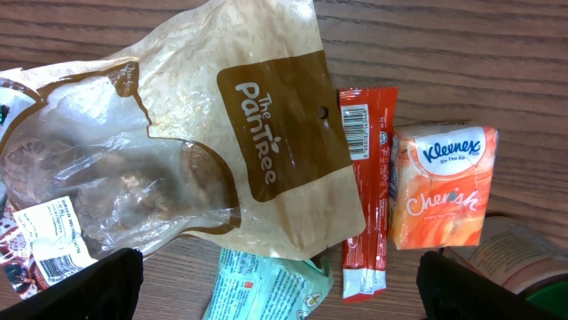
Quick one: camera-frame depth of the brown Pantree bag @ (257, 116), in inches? ~5.9 inches
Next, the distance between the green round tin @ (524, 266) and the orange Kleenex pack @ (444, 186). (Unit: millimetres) ~57 millimetres
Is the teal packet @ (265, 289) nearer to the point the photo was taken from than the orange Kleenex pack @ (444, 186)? no
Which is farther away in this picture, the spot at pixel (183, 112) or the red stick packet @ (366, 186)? the red stick packet @ (366, 186)
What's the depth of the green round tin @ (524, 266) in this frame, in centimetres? ~15.2 centimetres
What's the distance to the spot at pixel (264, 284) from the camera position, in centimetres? ~18.7 centimetres
